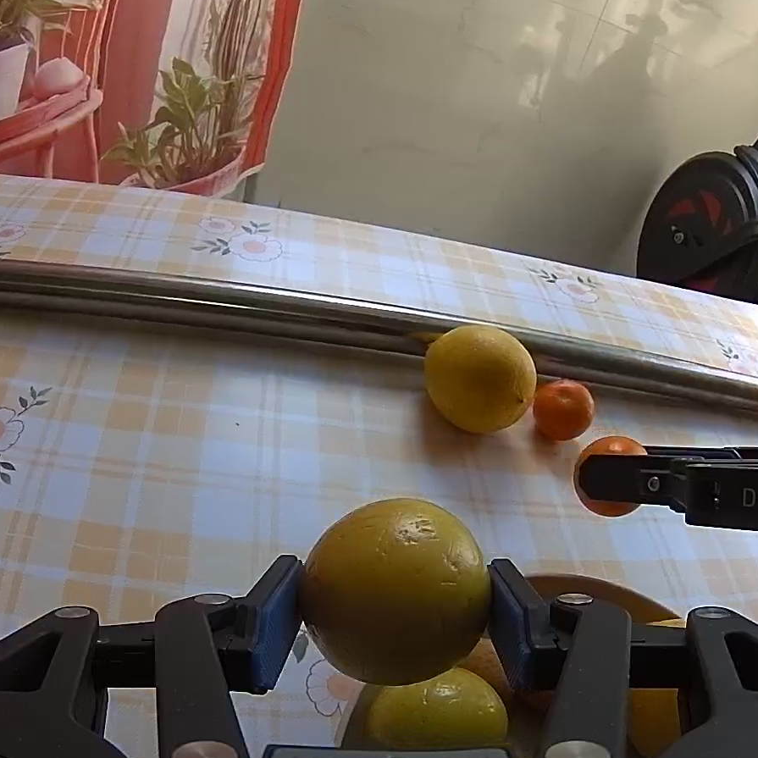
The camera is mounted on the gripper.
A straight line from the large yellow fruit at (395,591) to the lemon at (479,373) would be twenty centimetres long.
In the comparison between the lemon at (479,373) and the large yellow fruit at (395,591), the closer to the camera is the large yellow fruit.
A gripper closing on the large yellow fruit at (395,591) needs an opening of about four centimetres.
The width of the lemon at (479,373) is six centimetres.
